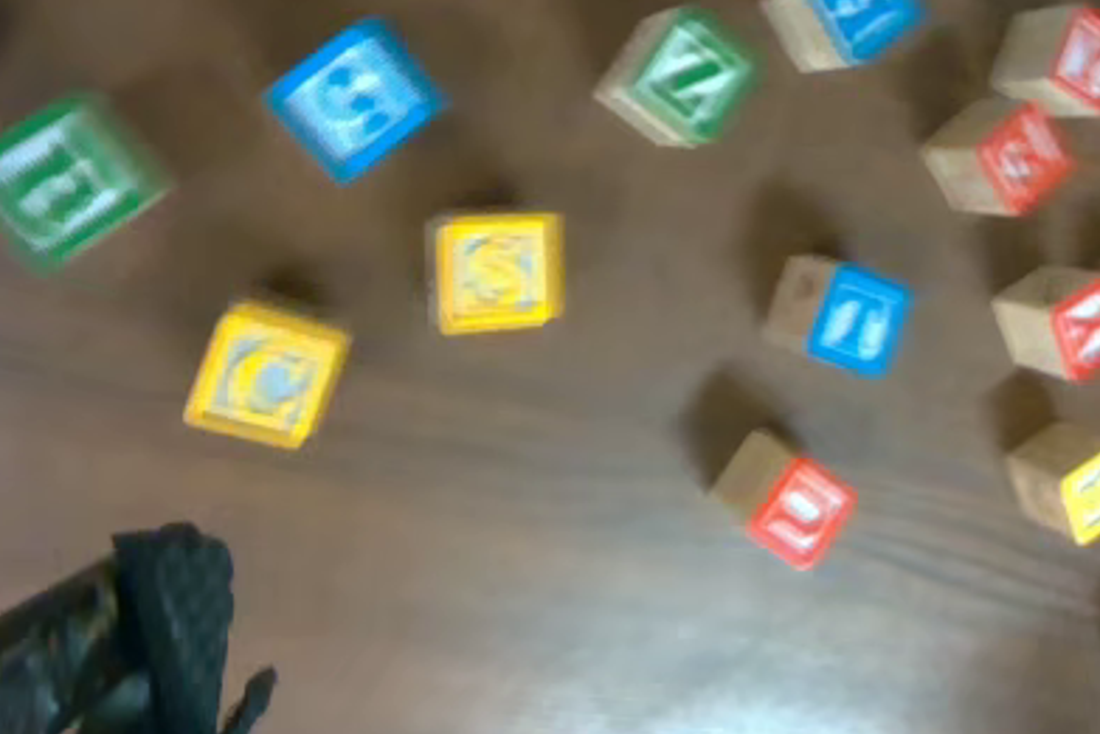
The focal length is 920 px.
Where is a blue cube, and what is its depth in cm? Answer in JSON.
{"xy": [355, 99], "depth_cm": 23.6}
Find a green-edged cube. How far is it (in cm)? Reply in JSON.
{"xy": [63, 178], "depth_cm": 21.4}
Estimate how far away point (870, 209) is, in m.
0.33
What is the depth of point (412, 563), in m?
0.29
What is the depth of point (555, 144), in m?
0.29
